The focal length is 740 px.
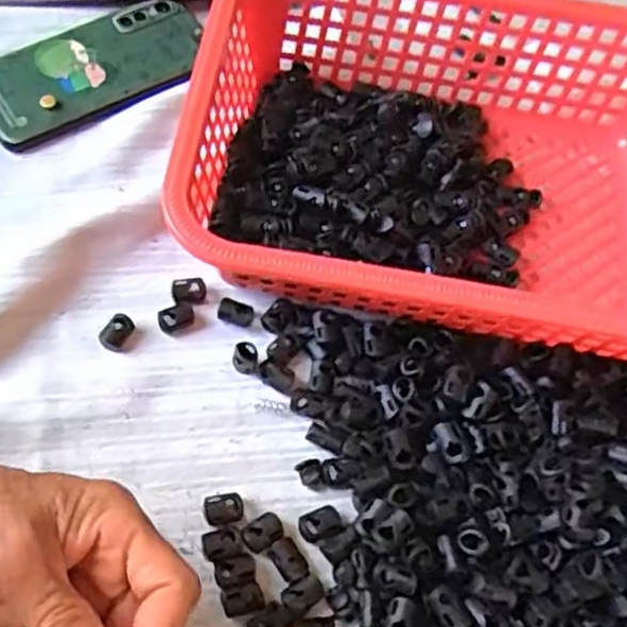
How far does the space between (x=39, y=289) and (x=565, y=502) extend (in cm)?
27.9

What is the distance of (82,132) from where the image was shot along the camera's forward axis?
44.7 cm

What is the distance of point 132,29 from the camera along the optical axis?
1.567 ft

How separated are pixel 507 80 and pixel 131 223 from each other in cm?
25.7

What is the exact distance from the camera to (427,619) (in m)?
0.354

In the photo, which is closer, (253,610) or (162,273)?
(253,610)

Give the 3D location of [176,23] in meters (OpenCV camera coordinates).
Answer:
(-0.095, -0.198, 0.487)

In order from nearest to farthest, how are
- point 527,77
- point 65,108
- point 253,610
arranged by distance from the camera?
point 253,610, point 65,108, point 527,77

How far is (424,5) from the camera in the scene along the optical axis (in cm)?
45.1

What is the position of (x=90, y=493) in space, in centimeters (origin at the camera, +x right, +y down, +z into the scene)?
(-8.5, 6.8, 27.2)

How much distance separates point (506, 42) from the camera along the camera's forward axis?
469 mm

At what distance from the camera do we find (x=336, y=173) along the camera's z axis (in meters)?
0.414

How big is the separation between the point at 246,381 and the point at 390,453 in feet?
0.275

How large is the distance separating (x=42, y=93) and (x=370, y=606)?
1.147ft

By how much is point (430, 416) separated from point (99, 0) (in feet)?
1.155

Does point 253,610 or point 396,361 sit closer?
point 253,610

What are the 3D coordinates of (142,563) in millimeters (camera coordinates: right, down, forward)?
(-63, 91, 265)

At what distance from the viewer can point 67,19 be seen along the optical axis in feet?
1.577

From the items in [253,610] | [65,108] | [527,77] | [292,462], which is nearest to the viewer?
[253,610]

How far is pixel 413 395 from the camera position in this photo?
0.389 metres

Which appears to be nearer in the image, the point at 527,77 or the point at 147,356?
the point at 147,356

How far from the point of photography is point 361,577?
362 mm

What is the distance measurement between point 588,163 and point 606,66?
0.060 metres
